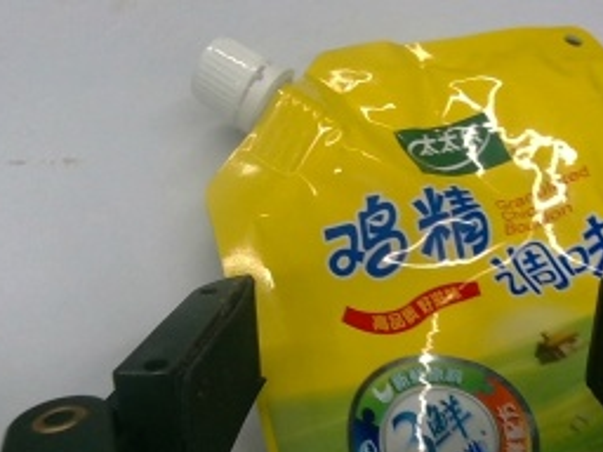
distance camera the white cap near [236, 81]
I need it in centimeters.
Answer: ~13.7 centimeters
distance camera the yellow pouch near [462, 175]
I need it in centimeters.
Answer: ~15.1 centimeters
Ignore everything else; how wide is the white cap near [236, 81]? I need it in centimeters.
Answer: ~2.2 centimeters
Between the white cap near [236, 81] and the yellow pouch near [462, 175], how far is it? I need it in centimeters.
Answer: ~6.8 centimeters
